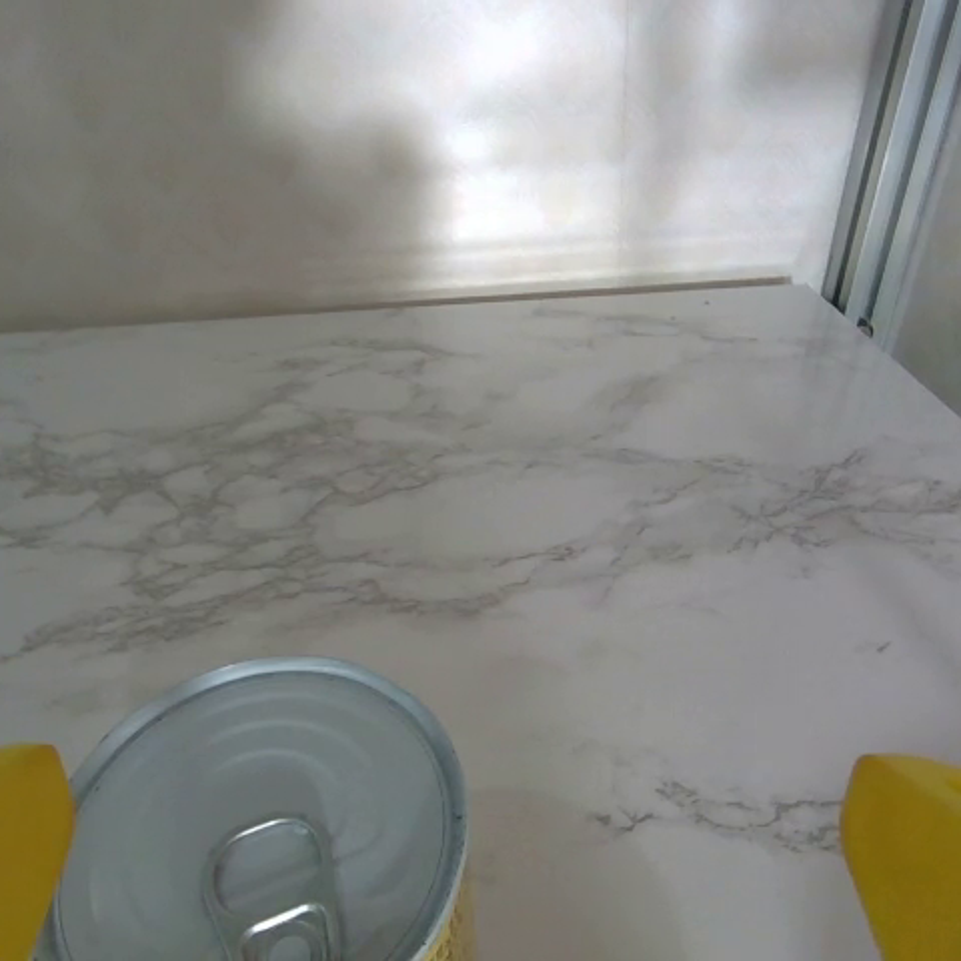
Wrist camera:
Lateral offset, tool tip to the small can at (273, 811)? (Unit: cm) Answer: 3.2 cm to the left.
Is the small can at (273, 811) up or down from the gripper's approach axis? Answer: Down.
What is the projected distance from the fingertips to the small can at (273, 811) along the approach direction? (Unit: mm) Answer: 32 mm.
